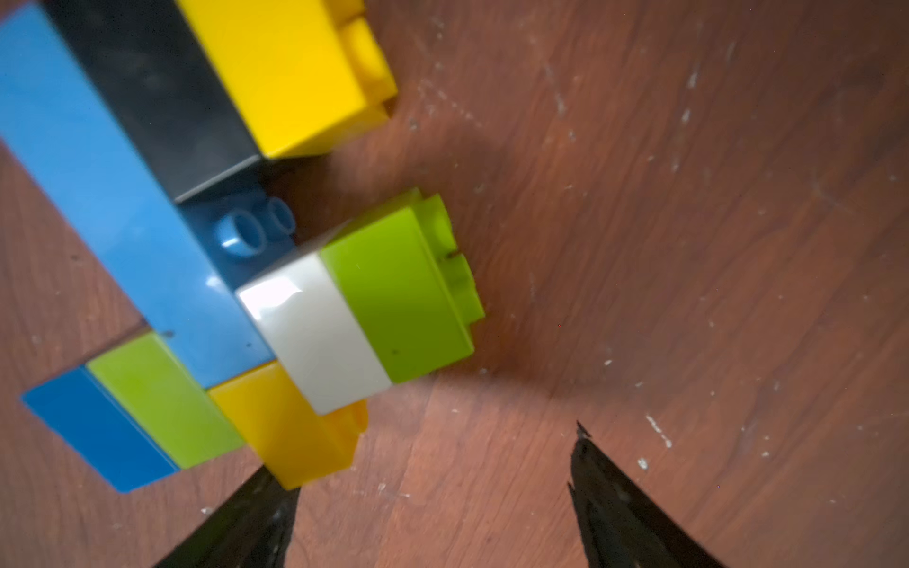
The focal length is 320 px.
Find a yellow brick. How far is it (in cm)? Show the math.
Pixel: (290, 432)
Opposite edges: (259, 368), (345, 468)
Size in the image = √((345 - 259)² + (468 - 368)²) = 132 px
Actual size ≈ 3.0 cm
Distance = focal length × actual size / size in the image = 320 × 3.0 / 132 = 7.3 cm
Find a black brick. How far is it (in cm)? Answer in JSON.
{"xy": [147, 89], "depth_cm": 5.4}
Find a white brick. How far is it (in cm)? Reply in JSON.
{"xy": [315, 334], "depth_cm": 6.4}
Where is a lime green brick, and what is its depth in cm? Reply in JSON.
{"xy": [157, 398], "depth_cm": 7.6}
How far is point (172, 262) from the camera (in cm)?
6.1
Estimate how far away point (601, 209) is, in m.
0.088
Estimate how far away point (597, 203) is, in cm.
8.8
